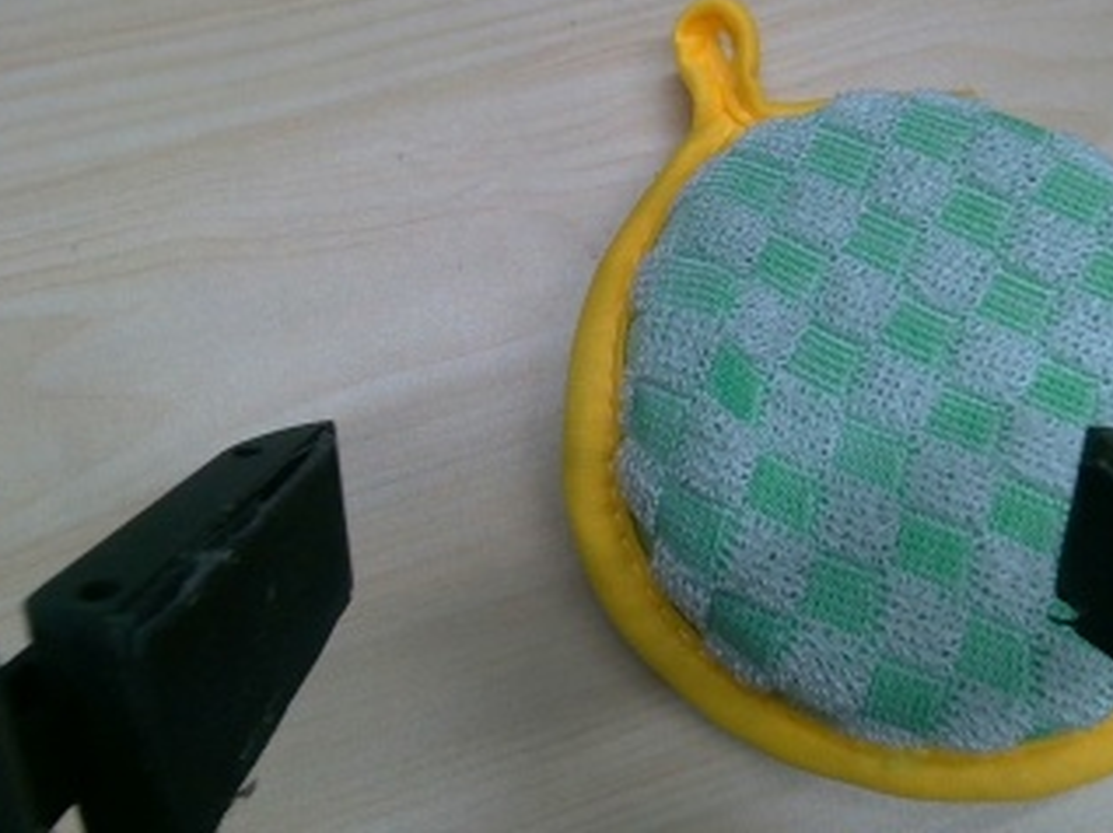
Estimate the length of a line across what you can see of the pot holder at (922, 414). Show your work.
True span ~ 11.2 cm
Edges: (777, 752), (1039, 126)
Span in pixels = sqrt((1039 - 777)**2 + (752 - 126)**2) = 679 px
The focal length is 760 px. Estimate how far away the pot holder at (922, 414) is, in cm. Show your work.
Depth = focal length * true span / span in pixels = 760 * 11.2 / 679 = 12.5 cm
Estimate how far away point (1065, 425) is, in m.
0.115
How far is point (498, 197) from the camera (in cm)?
15.2
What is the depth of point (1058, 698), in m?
0.108
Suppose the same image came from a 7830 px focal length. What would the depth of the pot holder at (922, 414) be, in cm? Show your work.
Depth = focal length * true span / span in pixels = 7830 * 11.2 / 679 = 129.2 cm
